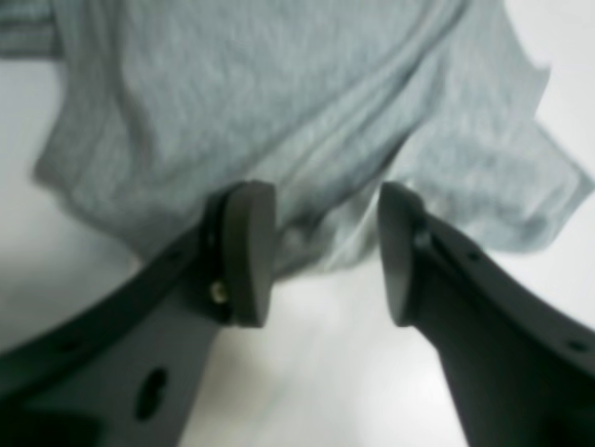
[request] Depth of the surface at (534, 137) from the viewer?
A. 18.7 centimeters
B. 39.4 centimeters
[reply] A
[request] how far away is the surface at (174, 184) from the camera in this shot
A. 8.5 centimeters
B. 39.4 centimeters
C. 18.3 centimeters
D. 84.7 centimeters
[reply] C
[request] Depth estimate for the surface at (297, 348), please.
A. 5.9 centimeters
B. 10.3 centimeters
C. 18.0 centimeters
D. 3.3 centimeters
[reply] C
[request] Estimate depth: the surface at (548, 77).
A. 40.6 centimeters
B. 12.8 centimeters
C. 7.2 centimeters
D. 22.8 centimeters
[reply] D
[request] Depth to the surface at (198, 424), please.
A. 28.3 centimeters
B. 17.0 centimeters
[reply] B
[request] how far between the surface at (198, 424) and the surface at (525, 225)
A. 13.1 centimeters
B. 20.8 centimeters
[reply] B
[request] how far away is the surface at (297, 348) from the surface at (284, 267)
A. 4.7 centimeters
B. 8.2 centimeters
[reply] A
